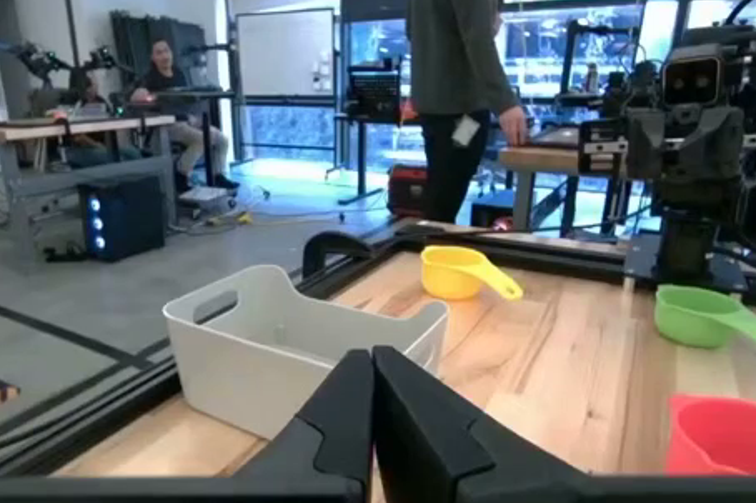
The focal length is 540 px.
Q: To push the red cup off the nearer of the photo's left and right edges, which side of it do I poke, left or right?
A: left
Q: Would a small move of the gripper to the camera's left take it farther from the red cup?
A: yes
